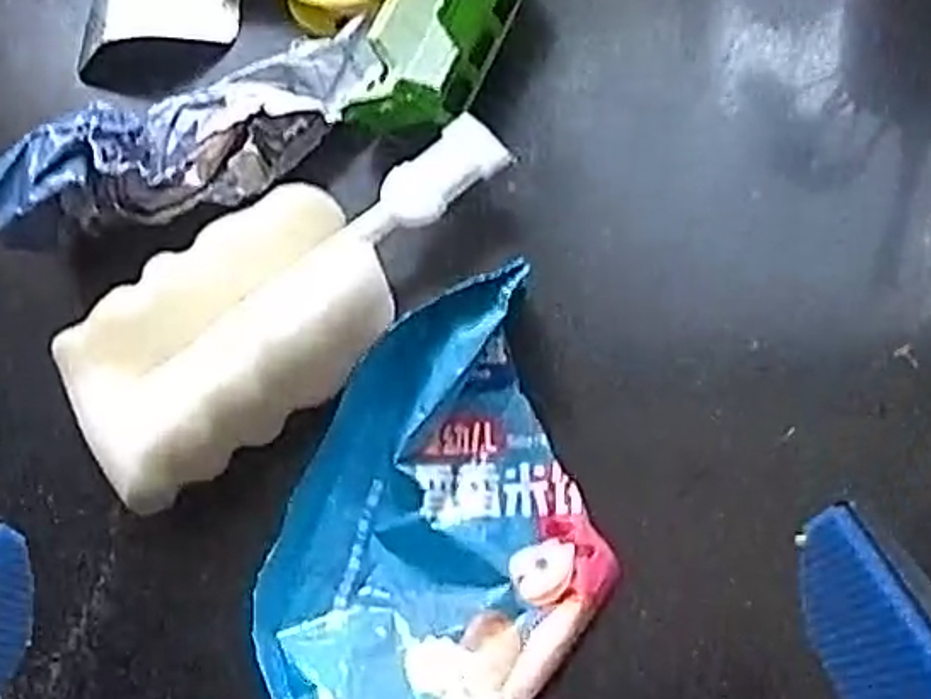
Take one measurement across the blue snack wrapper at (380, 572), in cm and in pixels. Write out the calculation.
Physical size: about 7.4 cm
Opposite edges: (252, 611), (587, 512)
Size in the image = sqrt((587 - 252)^2 + (611 - 512)^2) = 349 px
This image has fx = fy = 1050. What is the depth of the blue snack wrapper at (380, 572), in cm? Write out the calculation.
Depth = focal length * physical size / size in the image = 1050 * 7.4 / 349 = 22.3 cm
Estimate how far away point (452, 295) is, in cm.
21.7
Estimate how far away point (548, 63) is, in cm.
28.7
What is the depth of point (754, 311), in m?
0.240
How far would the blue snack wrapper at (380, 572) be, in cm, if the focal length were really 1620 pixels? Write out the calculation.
Depth = focal length * physical size / size in the image = 1620 * 7.4 / 349 = 34.3 cm
